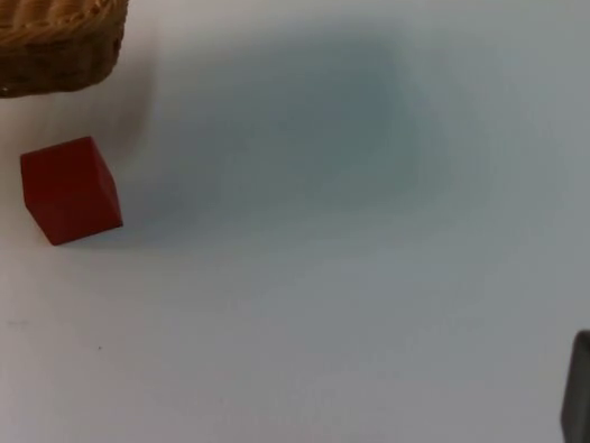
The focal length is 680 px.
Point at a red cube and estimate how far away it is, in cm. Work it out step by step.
Pixel: (68, 184)
Edge pixels: (56, 146), (82, 236)
Size in the image = √((82 - 56)² + (236 - 146)²) = 94 px
True size ≈ 6.6 cm
Depth = focal length · true size / size in the image = 680 · 6.6 / 94 = 47.7 cm
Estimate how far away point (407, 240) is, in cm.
47.8
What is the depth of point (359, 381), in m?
0.412
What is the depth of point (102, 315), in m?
0.451
